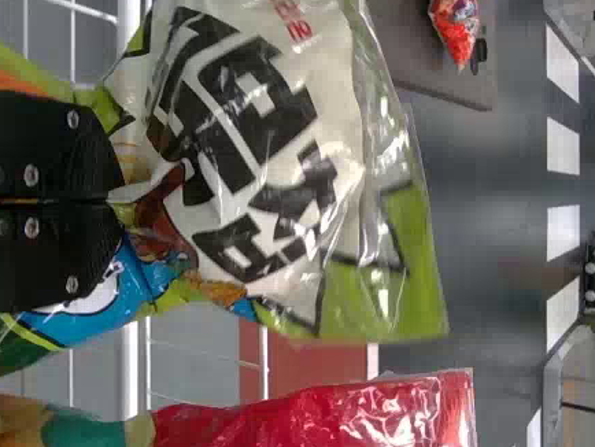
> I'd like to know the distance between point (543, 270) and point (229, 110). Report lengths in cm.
~553.2 centimetres
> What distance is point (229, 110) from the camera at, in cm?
Depth: 15.7 centimetres.
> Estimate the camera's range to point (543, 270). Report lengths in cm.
Maybe 513.2 centimetres.
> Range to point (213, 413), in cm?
Its depth is about 21.6 centimetres.
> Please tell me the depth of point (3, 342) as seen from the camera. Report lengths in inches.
6.9 inches, roughly.
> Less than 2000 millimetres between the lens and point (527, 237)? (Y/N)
N.
